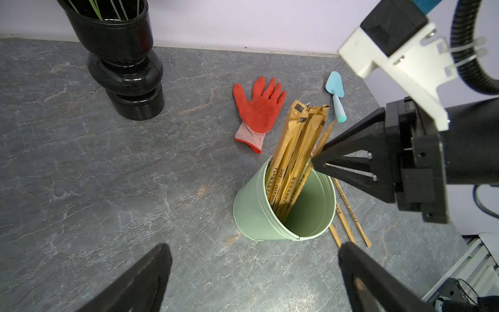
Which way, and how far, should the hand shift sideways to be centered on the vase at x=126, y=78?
left 19.2 cm
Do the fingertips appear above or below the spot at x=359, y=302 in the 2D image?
above
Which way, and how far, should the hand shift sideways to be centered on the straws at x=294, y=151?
right 4.8 cm
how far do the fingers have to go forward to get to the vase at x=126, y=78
22.7 cm
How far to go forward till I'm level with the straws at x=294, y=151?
11.6 cm
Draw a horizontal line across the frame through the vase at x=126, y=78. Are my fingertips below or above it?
below
